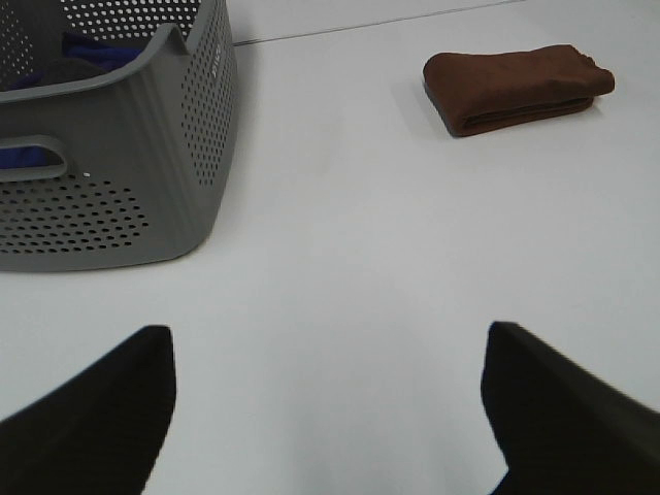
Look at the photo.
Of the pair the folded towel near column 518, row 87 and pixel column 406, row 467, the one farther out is the folded towel near column 518, row 87.
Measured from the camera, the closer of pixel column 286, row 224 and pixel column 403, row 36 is pixel column 286, row 224.
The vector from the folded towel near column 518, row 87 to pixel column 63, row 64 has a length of 46.0cm.
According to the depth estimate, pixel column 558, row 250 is 44.3cm from the camera.
